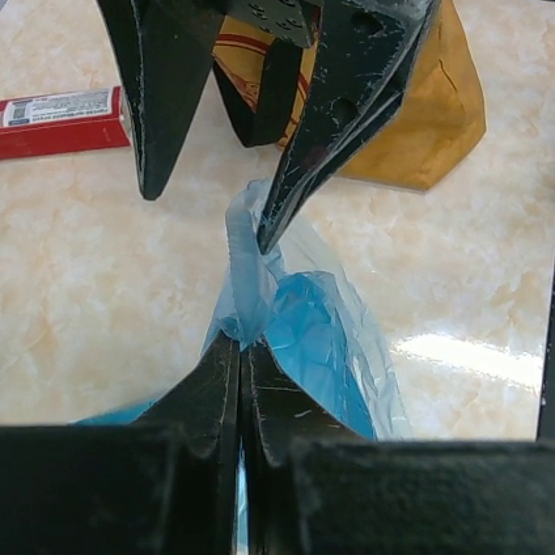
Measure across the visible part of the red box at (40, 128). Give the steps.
Physical size ≈ 6.2 cm
Edges: (37, 96), (43, 155)
Apparent size = sqrt((43 - 37)^2 + (155 - 96)^2) = 59 px
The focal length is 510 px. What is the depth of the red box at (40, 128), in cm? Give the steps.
Distance from the camera = focal length * physical size / apparent size = 510 * 6.2 / 59 = 53.6 cm
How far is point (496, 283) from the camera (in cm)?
47.7
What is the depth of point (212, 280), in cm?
50.3
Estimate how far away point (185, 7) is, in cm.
17.1
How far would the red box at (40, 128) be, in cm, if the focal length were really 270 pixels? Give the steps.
Distance from the camera = focal length * physical size / apparent size = 270 * 6.2 / 59 = 28.4 cm
